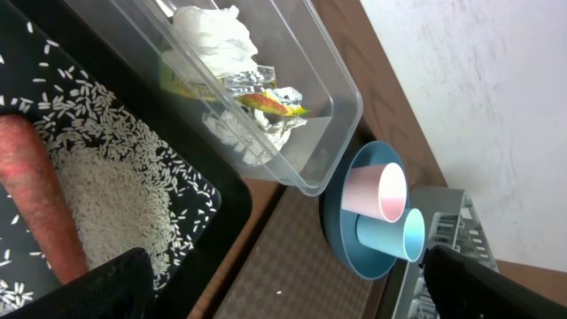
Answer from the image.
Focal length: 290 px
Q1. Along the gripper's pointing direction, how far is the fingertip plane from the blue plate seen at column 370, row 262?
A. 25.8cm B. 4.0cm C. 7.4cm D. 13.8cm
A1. A

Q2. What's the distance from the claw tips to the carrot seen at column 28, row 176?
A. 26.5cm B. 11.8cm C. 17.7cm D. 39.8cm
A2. C

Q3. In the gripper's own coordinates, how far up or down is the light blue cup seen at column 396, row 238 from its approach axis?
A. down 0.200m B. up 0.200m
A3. A

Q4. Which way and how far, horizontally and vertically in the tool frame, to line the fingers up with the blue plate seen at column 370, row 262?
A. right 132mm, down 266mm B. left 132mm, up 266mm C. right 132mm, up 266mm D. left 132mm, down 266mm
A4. A

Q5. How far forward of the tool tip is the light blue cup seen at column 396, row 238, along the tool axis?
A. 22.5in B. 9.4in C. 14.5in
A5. B

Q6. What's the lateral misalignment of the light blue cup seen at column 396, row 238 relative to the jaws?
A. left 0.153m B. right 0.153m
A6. B

